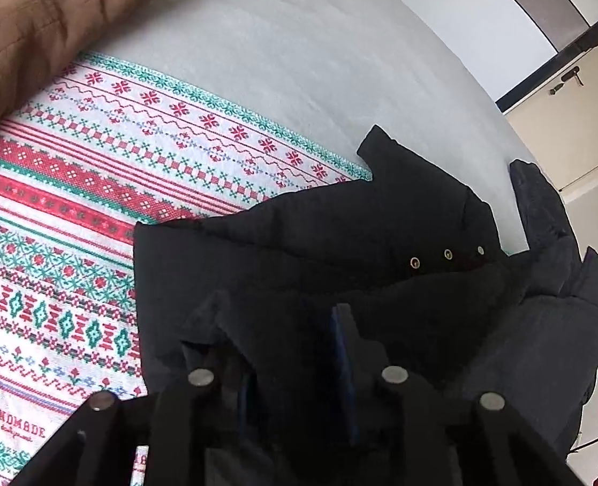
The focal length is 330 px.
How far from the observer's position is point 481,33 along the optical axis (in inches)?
57.07

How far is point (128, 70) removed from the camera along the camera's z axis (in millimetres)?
221

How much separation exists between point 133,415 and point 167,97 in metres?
0.24

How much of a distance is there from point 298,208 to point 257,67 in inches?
7.52

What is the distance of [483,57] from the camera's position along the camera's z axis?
60.26 inches

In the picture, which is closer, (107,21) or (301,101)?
(107,21)

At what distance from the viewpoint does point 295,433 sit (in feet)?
0.32

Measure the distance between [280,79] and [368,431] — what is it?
0.35 metres

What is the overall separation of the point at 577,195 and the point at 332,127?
2659 mm

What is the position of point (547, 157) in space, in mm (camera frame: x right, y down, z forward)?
(1900, -645, 1927)

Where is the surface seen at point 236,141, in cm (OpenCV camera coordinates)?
(-5.1, -8.3, 25.8)

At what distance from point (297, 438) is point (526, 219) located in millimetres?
765

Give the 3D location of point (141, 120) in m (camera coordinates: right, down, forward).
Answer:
(-0.117, -0.091, 0.213)

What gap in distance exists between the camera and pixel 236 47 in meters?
0.32

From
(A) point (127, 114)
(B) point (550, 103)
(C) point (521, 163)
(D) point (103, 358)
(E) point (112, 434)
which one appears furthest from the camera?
(B) point (550, 103)

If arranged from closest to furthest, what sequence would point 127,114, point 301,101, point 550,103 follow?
point 127,114 → point 301,101 → point 550,103

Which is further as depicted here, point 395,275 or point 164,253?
point 395,275

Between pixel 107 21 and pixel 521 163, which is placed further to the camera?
pixel 521 163

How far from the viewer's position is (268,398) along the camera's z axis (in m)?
0.10

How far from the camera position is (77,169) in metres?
0.17

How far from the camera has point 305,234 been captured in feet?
0.74

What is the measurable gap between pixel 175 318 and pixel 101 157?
0.12 meters

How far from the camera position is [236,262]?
0.625ft
